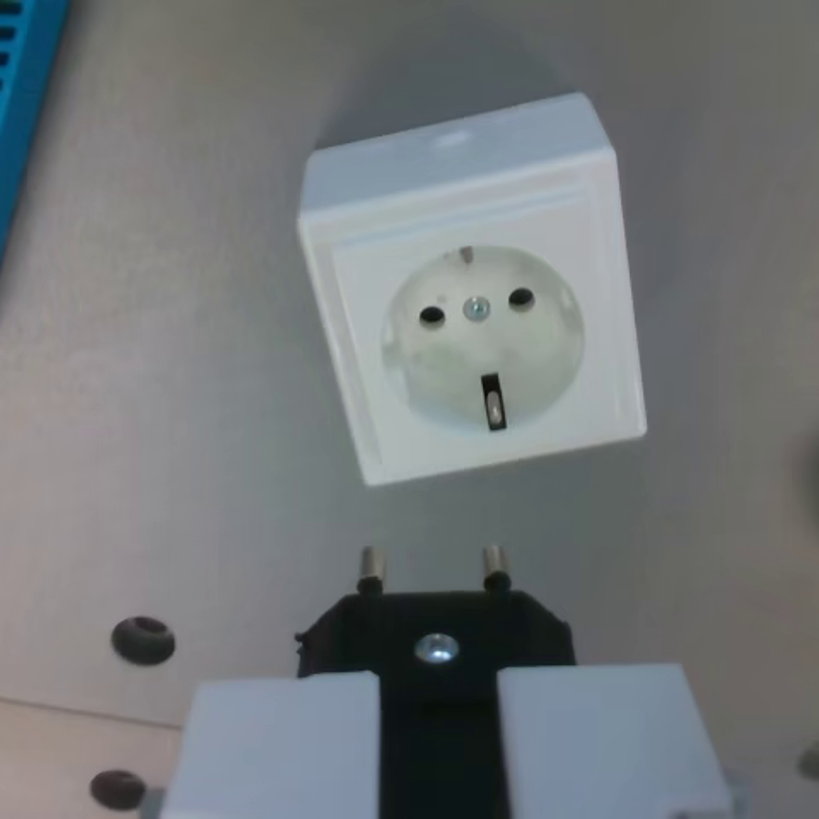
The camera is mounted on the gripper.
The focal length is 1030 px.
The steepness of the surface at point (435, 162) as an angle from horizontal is 88 deg.
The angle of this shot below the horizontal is 63 deg.
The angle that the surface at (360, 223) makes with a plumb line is 72 deg.
